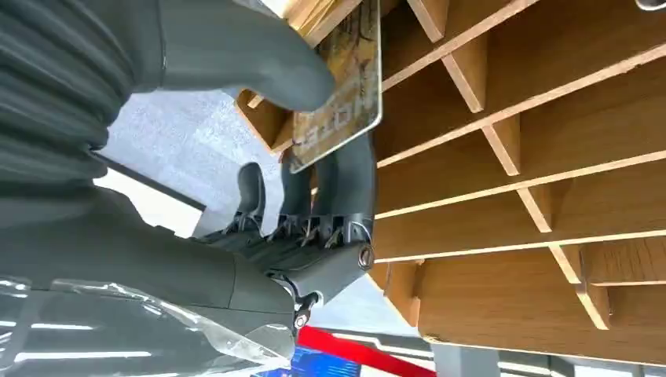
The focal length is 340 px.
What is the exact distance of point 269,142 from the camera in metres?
0.186

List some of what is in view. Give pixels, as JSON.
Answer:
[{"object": "wooden compartment rack", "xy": [510, 196]}, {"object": "gold-printed card", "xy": [342, 86]}]

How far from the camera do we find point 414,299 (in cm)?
23.3

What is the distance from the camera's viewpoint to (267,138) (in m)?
0.185
